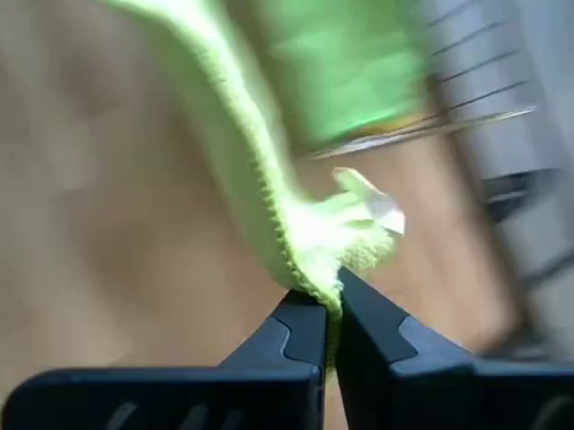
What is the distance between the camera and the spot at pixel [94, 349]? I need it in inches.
12.8 in
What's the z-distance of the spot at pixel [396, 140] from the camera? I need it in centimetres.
44.6 cm
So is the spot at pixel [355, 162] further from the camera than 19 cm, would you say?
yes
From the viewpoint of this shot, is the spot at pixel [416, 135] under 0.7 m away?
yes
